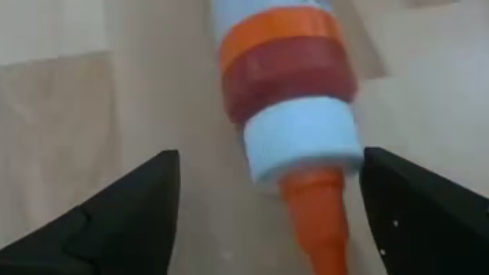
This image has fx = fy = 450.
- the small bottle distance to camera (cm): 9.9
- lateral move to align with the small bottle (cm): right 0.2
